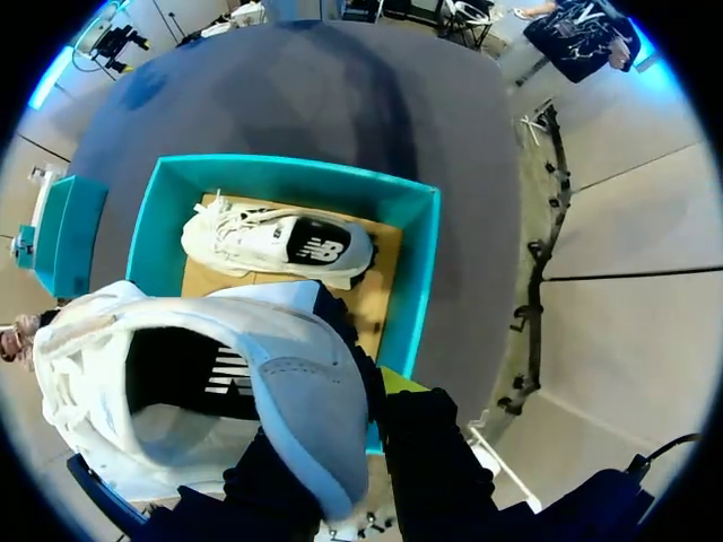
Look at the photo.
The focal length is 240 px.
### How far would I have to move to get from the white shoe seen at 277,243 to point 333,141 in a straight line in m? Digits only.
0.242

### Compared with the white shoe seen at 277,243, is point 380,97 closer to the camera? (Y/N)
N

### What's the distance to point 322,78 from the camera position in m? Digits only.
0.377

### Farther one, point 333,141 or point 560,251?
point 560,251

### What distance separates point 460,313 from the camera in m? Digits only.
0.371

